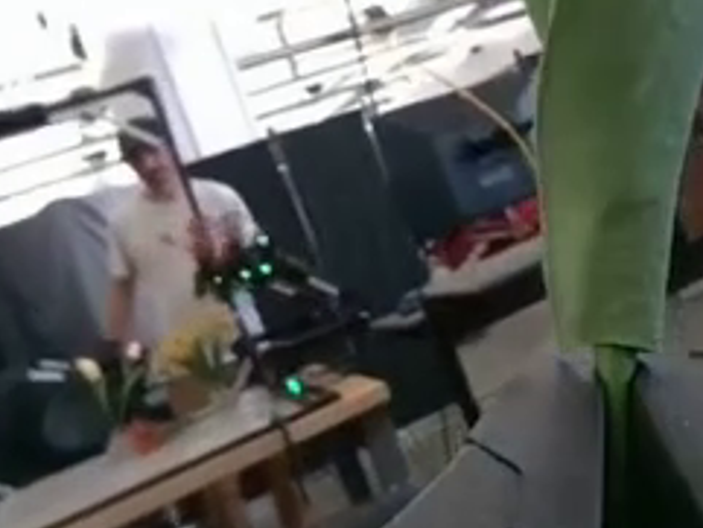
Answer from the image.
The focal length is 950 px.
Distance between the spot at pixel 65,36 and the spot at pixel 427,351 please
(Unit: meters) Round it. 1.90 m or so.
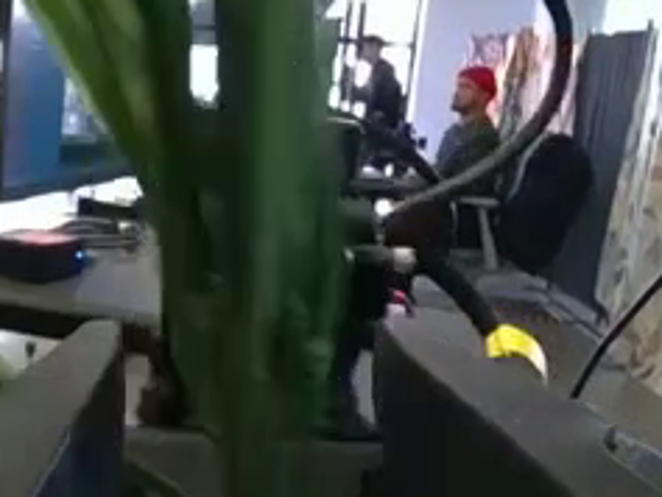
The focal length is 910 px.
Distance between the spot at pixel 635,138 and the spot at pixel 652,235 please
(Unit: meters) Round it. 0.48 m or so.
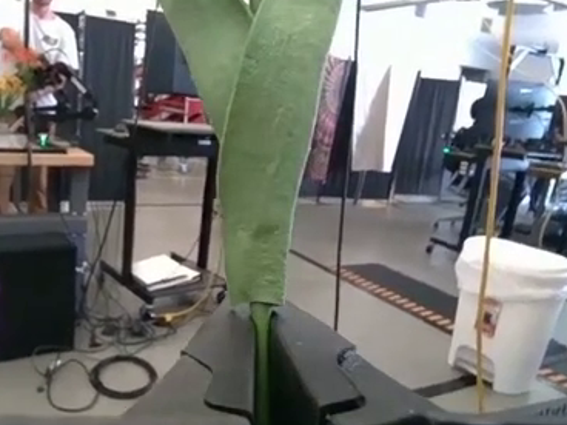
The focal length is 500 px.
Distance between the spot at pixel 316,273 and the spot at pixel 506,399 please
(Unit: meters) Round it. 1.55 m or so.
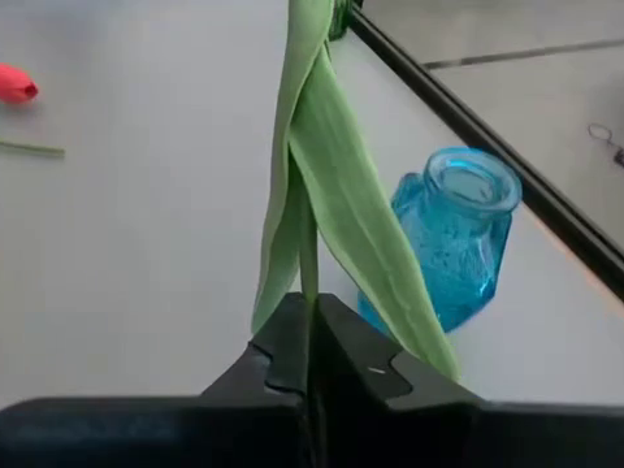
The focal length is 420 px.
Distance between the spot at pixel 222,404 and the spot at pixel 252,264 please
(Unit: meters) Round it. 0.28 m or so.
